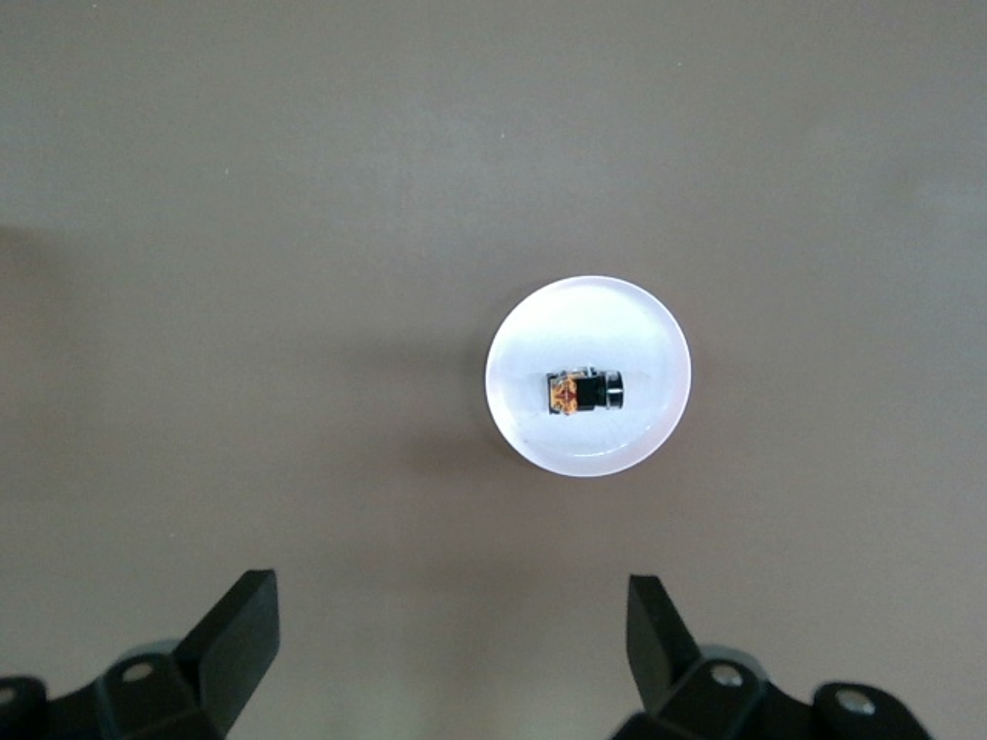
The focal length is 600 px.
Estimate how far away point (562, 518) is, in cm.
58.6
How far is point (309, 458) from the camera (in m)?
0.570
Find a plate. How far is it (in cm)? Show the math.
Location: (597, 322)
Edges: (486, 376), (690, 376)
Size in the image = 690 - 486 = 204 px
Physical size ≈ 18.6 cm
Distance = focal length * physical size / size in the image = 600 * 18.6 / 204 = 54.7 cm
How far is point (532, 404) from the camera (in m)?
0.557
